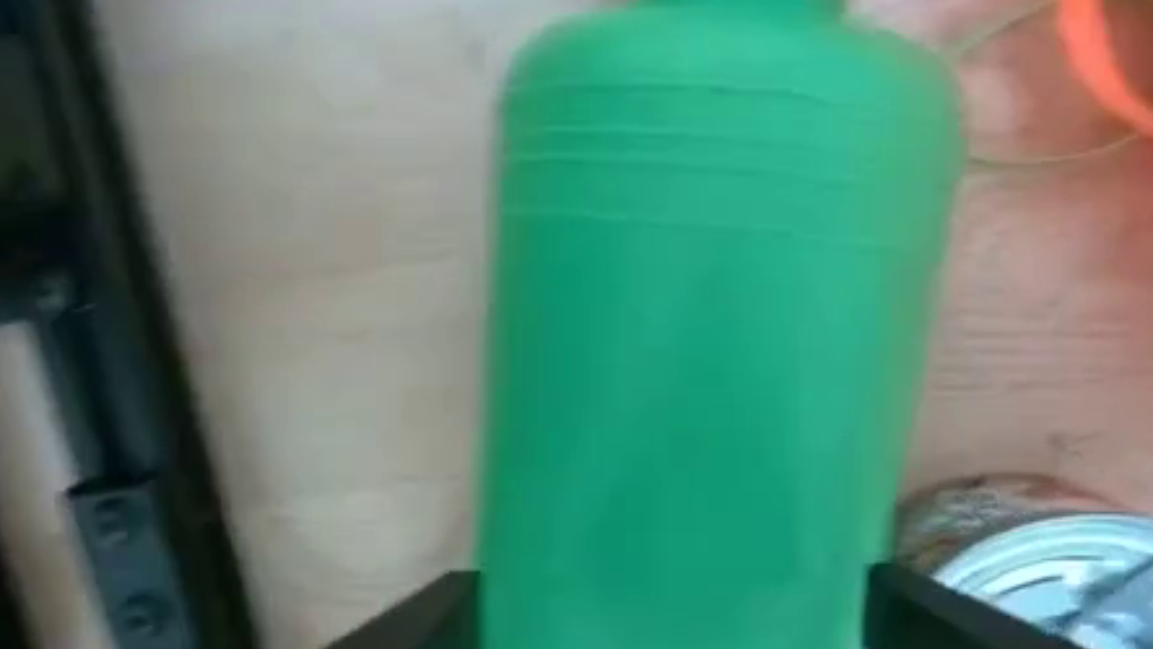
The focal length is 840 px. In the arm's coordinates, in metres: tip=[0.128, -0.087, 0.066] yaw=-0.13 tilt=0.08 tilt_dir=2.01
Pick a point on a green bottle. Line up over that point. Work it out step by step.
Green bottle: at (736, 154)
Going straight down, the gripper lands at: (653, 430)
Gap right in the image ≈ 0.008 m
Gap up in the image ≈ 0.054 m
Image right, in the arm's axes = (cos(yaw), sin(yaw)) = (cos(-0.13), sin(-0.13)) = (0.992, -0.130)
Image up, in the arm's axes = (-sin(yaw), cos(yaw)) = (0.130, 0.992)
Move = gap right × image right + gap up × image up = 0.008 × (0.992, -0.130) + 0.054 × (0.130, 0.992) = (0.015, 0.053) m
Target = tip + move = (0.128, -0.087) + (0.015, 0.053) = (0.143, -0.034) m
Distance to move = √(0.015² + 0.053²) = 0.055 m
Lined up already (within 0.02 m)? 0.055 ≥ 0.02, so no
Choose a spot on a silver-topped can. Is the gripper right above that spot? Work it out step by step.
Silver-topped can: at (1084, 567)
Going straight down, the gripper lands at: (653, 430)
Gap right in the image ≈ 0.081 m
Gap up in the image ≈ -0.017 m
Image right, in the arm's axes = (cos(yaw), sin(yaw)) = (cos(-0.13), sin(-0.13)) = (0.992, -0.130)
Image up, in the arm's axes = (-sin(yaw), cos(yaw)) = (0.130, 0.992)
Move = gap right × image right + gap up × image up = 0.081 × (0.992, -0.130) + (-0.017) × (0.130, 0.992) = (0.078, -0.027) m
Target = tip + move = (0.128, -0.087) + (0.078, -0.027) = (0.206, -0.114) m
Distance to move = √(0.078² + (-0.027)²) = 0.083 m
Lined up (within 0.02 m)? 0.083 ≥ 0.02, so no
